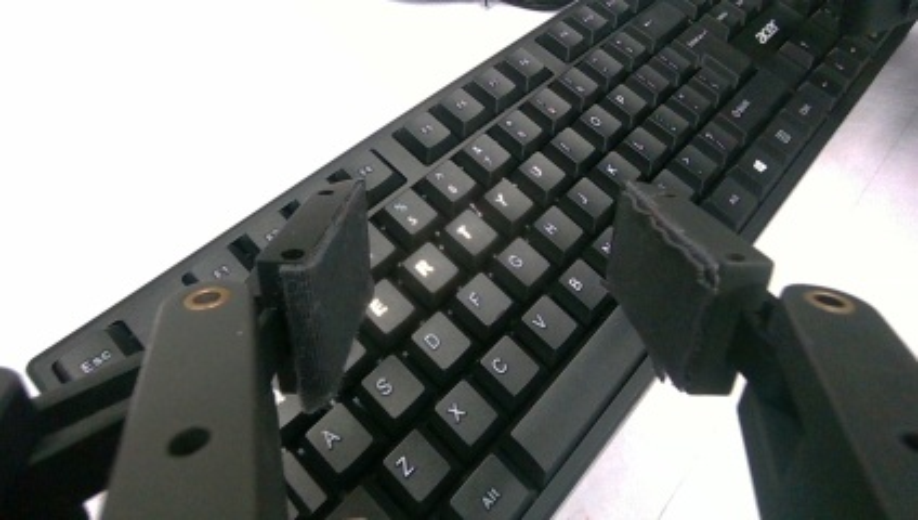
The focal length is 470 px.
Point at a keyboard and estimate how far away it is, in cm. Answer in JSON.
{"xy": [689, 96], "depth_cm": 19.9}
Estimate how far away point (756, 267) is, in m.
0.075
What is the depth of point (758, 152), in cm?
19.0
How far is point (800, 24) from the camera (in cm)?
24.2
